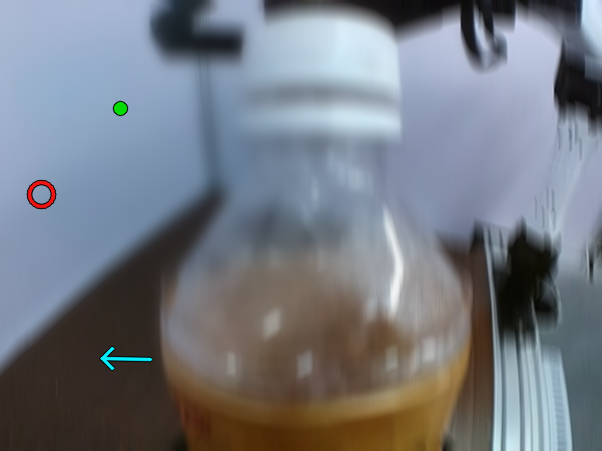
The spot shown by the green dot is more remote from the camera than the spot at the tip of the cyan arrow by 14.4 centimeters.
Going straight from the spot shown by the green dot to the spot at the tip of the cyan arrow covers 46.6 centimeters.
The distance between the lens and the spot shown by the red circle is 40.2 centimeters.
